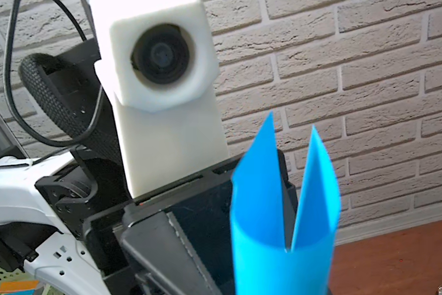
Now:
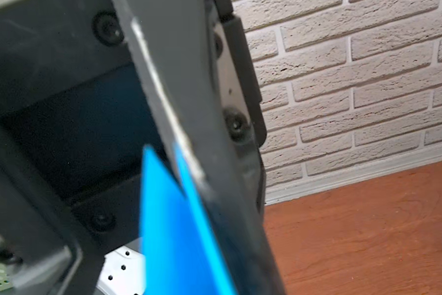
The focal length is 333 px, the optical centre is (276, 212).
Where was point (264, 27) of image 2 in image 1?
[271, 108]
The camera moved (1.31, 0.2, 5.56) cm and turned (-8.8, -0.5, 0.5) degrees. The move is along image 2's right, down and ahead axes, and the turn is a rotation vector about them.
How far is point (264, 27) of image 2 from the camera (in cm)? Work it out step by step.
Match in image 1: (271, 108)
Lens distortion: small, but non-square pixels can throw off triangulation
Depth ≈ 54.1 cm
